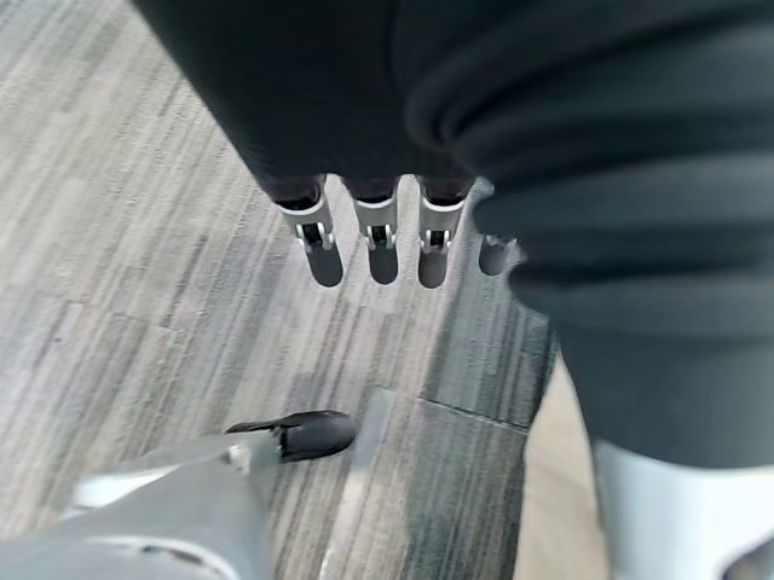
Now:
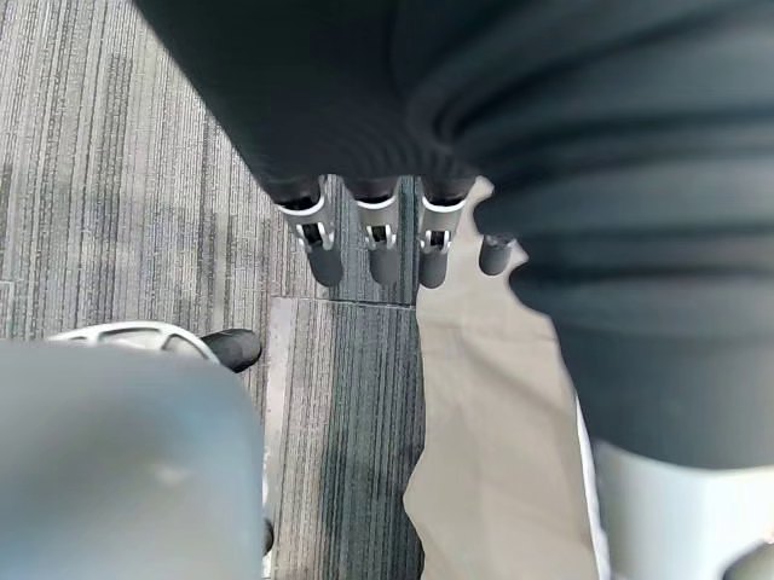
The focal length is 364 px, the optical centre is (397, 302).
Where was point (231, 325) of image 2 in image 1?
[334, 406]
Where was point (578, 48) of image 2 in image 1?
on the gripper
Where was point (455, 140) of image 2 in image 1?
on the gripper
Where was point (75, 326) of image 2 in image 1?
[212, 376]
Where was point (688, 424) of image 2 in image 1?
on the gripper
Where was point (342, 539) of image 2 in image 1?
out of view
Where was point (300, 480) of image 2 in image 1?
out of view
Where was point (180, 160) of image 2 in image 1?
hidden
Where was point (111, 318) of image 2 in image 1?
[241, 375]
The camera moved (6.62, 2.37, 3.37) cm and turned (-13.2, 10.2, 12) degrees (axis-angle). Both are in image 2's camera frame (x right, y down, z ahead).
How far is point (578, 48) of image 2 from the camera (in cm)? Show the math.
Same point in image 1: it moves with the camera, so can't triangulate
Depth ≈ 4.4 cm
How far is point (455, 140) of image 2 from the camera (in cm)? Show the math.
Same point in image 1: it moves with the camera, so can't triangulate
Depth ≈ 6.6 cm
